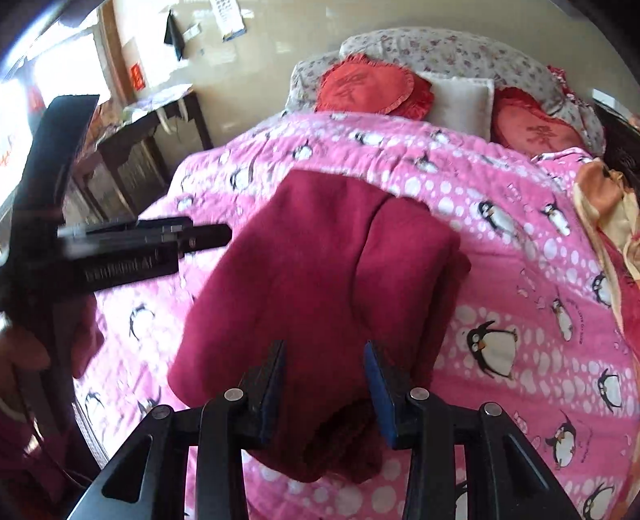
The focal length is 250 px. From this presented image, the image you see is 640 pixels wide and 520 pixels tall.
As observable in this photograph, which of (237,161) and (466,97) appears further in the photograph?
(466,97)

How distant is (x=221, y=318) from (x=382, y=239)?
0.127 metres

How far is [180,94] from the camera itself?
1.210 meters

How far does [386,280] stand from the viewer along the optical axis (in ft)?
0.498

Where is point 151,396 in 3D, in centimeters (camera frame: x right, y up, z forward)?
(-17.1, -13.2, 18.2)

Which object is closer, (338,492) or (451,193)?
(338,492)

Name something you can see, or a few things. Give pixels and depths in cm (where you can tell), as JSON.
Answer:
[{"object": "dark wooden table", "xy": [125, 130]}, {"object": "crumpled hem", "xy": [348, 442], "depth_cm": 10.4}]

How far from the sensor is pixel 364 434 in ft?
0.372

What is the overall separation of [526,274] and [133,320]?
0.453 m

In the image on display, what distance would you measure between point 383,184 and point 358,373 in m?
0.229

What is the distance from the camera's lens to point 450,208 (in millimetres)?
236

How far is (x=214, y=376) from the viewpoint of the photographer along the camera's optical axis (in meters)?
0.134

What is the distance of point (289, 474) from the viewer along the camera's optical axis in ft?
0.267

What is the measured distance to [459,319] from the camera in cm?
18.3

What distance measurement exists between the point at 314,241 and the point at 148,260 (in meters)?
0.129

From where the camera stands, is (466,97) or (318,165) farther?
(466,97)

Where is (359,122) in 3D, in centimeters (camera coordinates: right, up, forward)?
(7.1, 25.1, 40.3)

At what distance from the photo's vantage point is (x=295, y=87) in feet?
2.806
